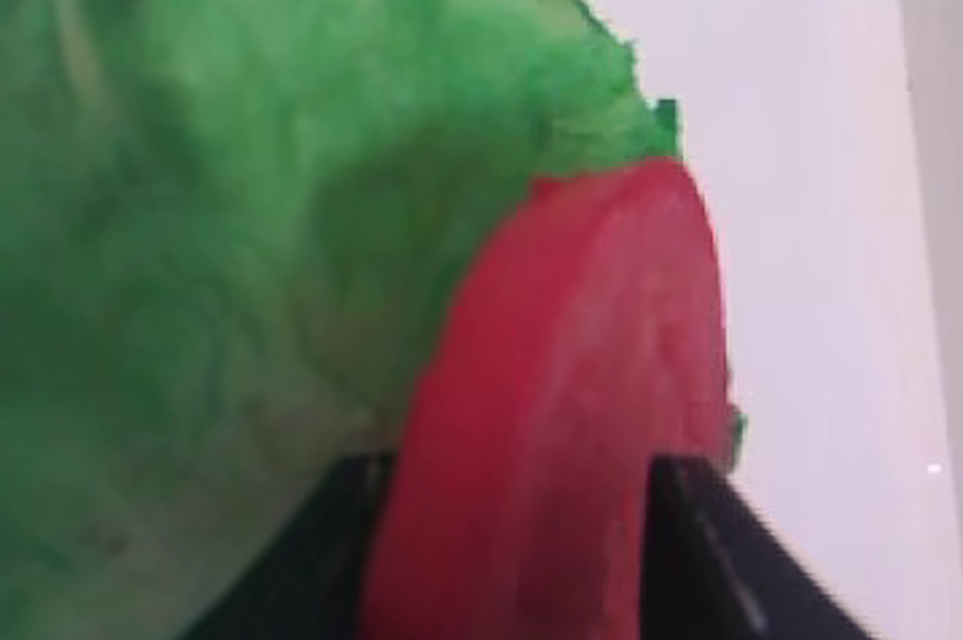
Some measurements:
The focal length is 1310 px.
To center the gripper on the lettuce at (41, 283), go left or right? left
